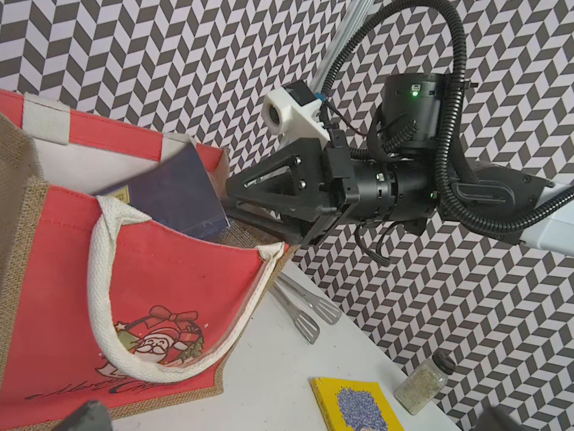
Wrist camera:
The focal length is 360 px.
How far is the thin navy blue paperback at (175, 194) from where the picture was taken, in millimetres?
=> 349 millimetres
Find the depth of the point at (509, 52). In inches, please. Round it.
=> 29 inches
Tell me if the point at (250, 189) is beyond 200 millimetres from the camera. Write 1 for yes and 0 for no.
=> 1
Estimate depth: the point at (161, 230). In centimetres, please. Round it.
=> 26 centimetres
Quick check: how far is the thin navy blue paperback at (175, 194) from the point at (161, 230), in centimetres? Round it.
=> 9 centimetres
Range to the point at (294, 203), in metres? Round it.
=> 0.30 metres
